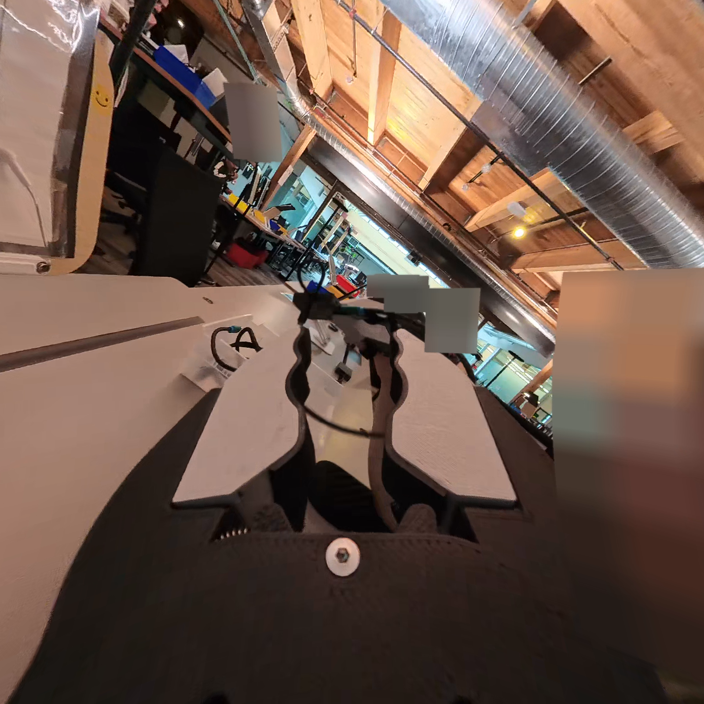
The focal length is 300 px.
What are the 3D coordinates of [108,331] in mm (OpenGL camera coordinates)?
(-396, 33, -481)

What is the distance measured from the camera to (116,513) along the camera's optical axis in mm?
60

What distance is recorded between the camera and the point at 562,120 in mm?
1944

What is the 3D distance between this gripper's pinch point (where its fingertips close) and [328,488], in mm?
437

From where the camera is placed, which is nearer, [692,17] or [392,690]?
[392,690]

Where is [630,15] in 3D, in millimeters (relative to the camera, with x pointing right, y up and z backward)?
(1430, 1726, -1517)

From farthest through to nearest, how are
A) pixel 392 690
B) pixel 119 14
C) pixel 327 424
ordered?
1. pixel 119 14
2. pixel 327 424
3. pixel 392 690

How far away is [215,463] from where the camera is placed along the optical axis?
70 mm

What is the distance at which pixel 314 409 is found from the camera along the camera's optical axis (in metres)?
0.754

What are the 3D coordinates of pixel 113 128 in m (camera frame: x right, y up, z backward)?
(-1.537, 1.438, -1.903)

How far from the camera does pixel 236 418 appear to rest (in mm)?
82

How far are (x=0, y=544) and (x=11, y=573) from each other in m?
0.025

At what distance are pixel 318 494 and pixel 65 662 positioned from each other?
47.2 cm

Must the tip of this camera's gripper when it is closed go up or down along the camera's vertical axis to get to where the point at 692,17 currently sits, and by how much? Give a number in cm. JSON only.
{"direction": "up", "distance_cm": 164.6}

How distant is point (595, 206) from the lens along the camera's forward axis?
231.0 centimetres

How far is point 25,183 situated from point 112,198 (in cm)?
342.1

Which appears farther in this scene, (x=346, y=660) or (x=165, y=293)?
(x=165, y=293)

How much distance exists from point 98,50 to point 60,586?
47.0 centimetres

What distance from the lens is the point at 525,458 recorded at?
71mm

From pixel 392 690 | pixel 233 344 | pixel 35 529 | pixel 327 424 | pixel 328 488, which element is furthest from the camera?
pixel 327 424

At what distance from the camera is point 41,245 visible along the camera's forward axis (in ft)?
0.927

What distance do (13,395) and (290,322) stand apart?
42.92 inches

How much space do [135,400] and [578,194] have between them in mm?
3099

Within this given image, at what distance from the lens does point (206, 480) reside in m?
0.066

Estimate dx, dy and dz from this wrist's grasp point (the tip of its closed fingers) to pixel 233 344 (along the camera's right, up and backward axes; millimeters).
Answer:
(-228, 5, -425)

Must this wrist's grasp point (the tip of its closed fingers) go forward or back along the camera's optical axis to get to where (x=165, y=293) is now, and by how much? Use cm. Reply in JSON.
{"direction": "forward", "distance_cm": 57.5}

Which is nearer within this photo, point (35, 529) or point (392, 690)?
point (392, 690)
